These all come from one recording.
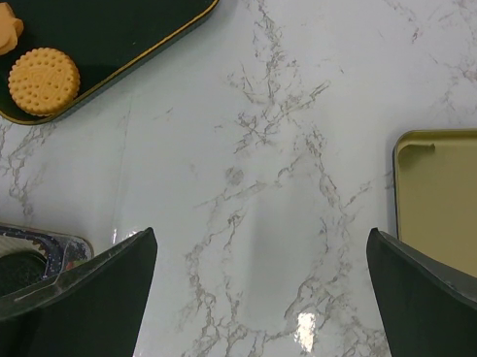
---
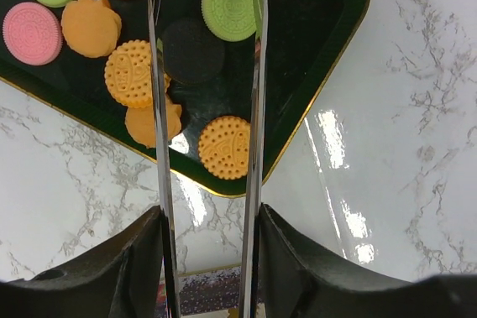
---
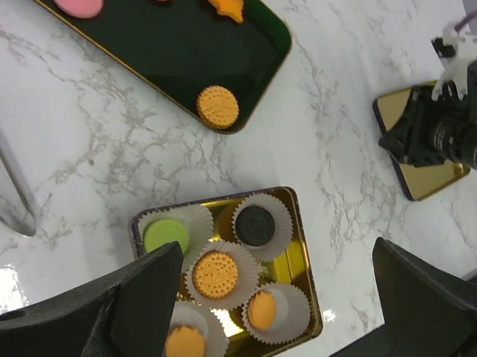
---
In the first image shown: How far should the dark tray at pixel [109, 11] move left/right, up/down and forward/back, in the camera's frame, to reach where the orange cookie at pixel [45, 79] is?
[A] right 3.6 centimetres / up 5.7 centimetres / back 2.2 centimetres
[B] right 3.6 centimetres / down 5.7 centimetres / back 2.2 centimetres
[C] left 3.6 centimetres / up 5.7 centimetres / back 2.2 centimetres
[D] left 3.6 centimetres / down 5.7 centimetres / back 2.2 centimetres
[D]

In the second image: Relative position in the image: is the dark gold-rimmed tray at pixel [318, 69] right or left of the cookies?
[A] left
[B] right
[B]

